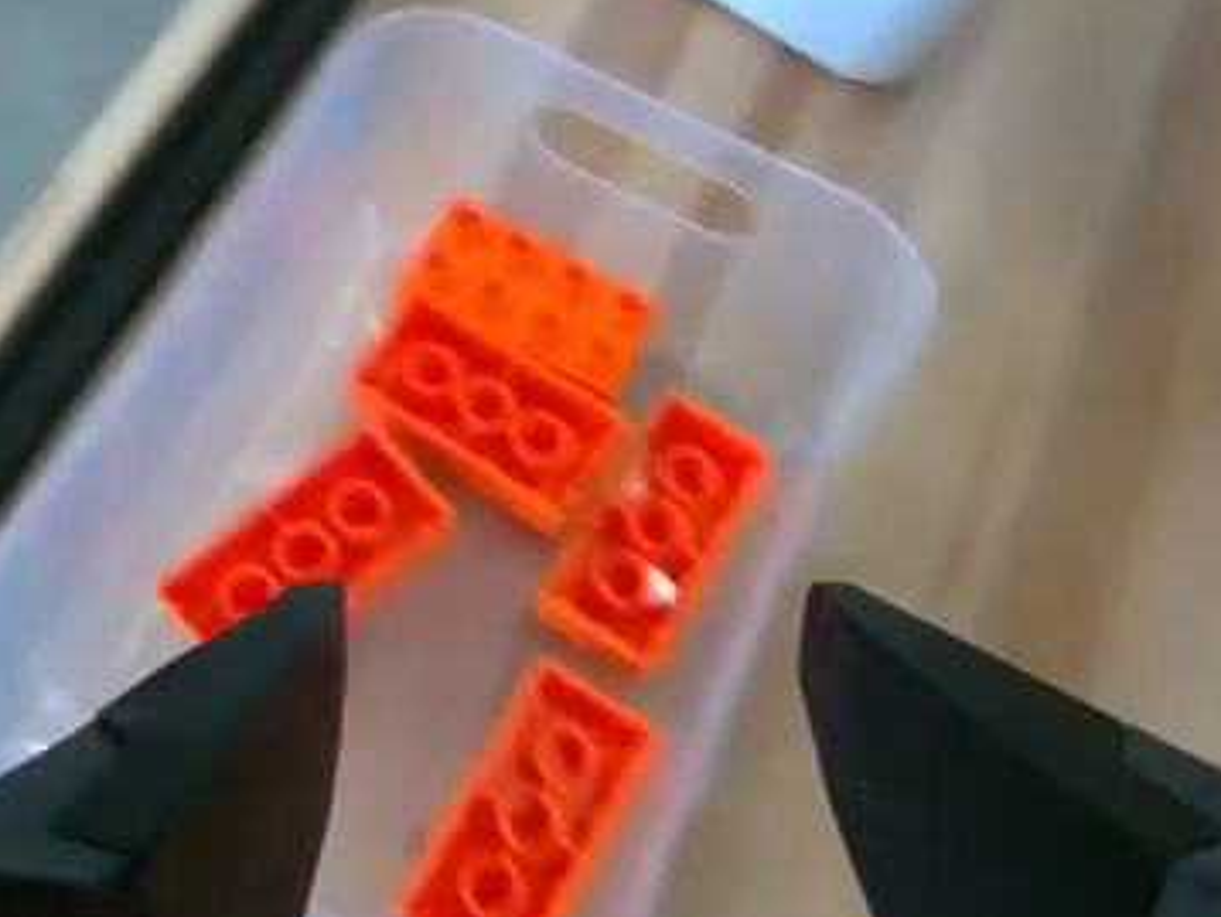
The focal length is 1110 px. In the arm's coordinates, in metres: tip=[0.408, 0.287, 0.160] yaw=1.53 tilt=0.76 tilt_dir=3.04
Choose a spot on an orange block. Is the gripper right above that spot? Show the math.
Orange block: pixel (526, 826)
Spot straight below the gripper: (503, 797)
Error right in the picture ~ 0.005 m
Error up in the picture ~ -0.006 m
Picture right, in the arm's axes = (cos(yaw), sin(yaw)) = (cos(1.53), sin(1.53)) = (0.041, 0.999)
Picture up, in the arm's axes = (-sin(yaw), cos(yaw)) = (-0.999, 0.041)
Move = error right * picture right + error up * picture up = 0.005 * (0.041, 0.999) + (-0.006) * (-0.999, 0.041) = (0.006, 0.005) m
New position = tip + move = (0.408, 0.287) + (0.006, 0.005) = (0.414, 0.292) m
Distance to move = sqrt(0.006**2 + 0.005**2) = 0.008 m
Lined up (within 0.02 m)? 0.008 < 0.02, so yes
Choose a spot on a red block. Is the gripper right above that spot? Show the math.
Red block: pixel (520, 431)
Spot straight below the gripper: (503, 797)
Error right in the picture ~ 0.004 m
Error up in the picture ~ 0.084 m
Picture right, in the arm's axes = (cos(yaw), sin(yaw)) = (cos(1.53), sin(1.53)) = (0.041, 0.999)
Picture up, in the arm's axes = (-sin(yaw), cos(yaw)) = (-0.999, 0.041)
Move = error right * picture right + error up * picture up = 0.004 * (0.041, 0.999) + 0.084 * (-0.999, 0.041) = (-0.084, 0.007) m
New position = tip + move = (0.408, 0.287) + (-0.084, 0.007) = (0.324, 0.294) m
Distance to move = sqrt((-0.084)**2 + 0.007**2) = 0.084 m
Lined up (within 0.02 m)? 0.084 >= 0.02, so no
